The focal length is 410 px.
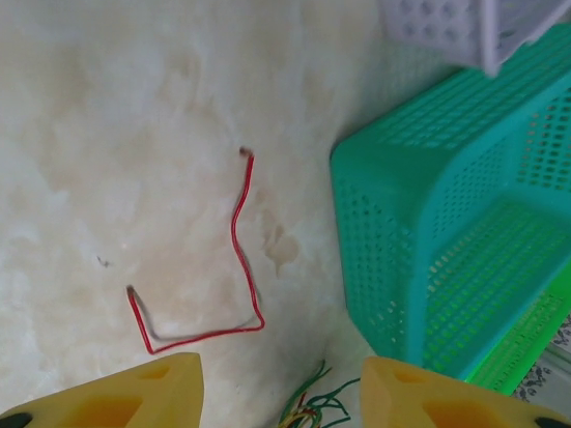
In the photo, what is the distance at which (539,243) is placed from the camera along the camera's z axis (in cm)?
45.8

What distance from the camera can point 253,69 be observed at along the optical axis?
8.91 inches

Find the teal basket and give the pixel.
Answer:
[441, 223]

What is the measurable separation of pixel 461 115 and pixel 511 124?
4.3cm

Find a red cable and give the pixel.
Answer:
(247, 269)

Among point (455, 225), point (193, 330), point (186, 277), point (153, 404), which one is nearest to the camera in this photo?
point (153, 404)

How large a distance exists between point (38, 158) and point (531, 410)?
19.2cm

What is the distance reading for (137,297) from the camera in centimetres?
23.5

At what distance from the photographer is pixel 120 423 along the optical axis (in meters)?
0.072

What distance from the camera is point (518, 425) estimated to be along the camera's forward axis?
0.062 metres

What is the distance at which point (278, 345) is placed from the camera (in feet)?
1.138

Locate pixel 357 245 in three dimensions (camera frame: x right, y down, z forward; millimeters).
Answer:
(53, 23, 301)

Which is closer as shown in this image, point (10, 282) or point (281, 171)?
point (10, 282)

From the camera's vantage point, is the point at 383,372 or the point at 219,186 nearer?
the point at 383,372

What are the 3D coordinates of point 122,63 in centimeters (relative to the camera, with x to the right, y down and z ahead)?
(-7.3, -6.7, 18.3)

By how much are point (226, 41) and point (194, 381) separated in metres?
0.176

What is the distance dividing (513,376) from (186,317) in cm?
58.0

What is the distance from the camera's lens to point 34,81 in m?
0.163

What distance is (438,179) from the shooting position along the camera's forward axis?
0.622 ft
